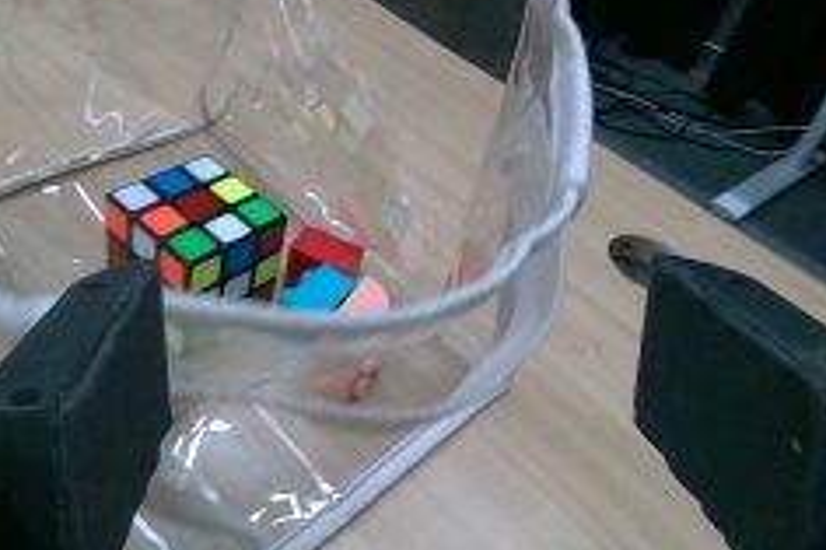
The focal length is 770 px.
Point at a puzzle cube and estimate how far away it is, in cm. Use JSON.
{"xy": [194, 222], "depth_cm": 31.8}
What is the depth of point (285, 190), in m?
0.434
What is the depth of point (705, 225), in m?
0.488
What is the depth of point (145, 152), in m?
0.440
